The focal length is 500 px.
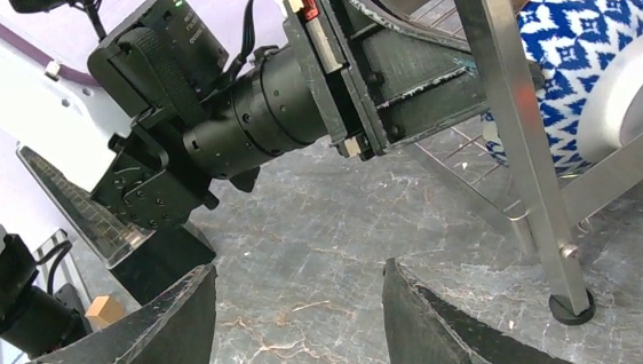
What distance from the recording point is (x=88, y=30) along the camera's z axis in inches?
29.72

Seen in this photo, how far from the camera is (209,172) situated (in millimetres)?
328

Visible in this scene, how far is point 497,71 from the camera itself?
18.2 cm

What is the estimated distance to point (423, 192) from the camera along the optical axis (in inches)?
16.54

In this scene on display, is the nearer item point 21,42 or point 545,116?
point 545,116

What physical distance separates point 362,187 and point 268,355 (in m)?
0.18

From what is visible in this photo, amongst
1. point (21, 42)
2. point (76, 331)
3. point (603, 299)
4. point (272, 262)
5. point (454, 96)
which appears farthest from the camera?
point (76, 331)

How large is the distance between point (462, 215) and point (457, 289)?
0.07 metres

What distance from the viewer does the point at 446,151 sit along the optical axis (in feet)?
1.44

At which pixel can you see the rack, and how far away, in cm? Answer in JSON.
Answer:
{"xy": [529, 131], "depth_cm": 19.6}

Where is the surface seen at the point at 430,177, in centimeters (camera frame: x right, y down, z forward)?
(9.3, -0.3, 42.9)

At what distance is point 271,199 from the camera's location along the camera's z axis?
53.5 cm

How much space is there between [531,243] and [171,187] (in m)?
0.22

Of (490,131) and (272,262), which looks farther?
(272,262)

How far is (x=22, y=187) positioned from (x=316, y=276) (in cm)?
57.4

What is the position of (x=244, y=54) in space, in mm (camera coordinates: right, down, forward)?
(-50, -81, 321)

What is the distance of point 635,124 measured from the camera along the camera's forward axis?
246 millimetres

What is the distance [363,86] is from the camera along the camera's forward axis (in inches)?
10.24
